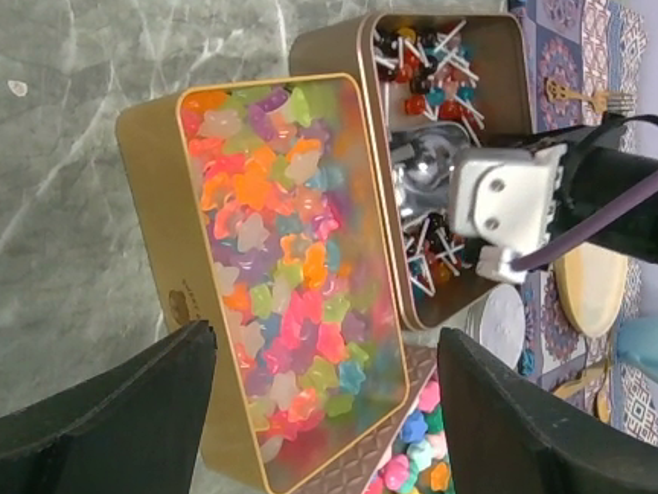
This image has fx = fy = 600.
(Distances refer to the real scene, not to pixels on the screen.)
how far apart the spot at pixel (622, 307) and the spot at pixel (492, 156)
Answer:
roughly 584 mm
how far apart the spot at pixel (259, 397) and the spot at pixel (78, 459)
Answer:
roughly 239 mm
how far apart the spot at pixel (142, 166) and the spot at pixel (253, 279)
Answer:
roughly 83 mm
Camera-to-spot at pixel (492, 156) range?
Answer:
roughly 294 mm
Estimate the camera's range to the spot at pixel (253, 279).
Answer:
roughly 310 mm
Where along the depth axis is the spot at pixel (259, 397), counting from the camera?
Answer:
roughly 311 mm
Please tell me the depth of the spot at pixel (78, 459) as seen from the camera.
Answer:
roughly 78 mm
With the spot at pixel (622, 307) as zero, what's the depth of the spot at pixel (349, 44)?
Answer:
roughly -451 mm
